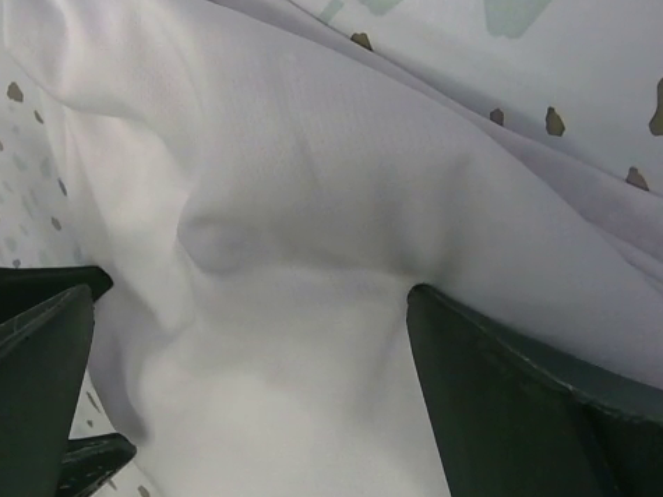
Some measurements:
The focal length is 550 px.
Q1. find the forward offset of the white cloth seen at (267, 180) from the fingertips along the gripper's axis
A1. 2.7 cm.

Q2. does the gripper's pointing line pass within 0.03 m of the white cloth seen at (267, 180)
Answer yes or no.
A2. Yes.

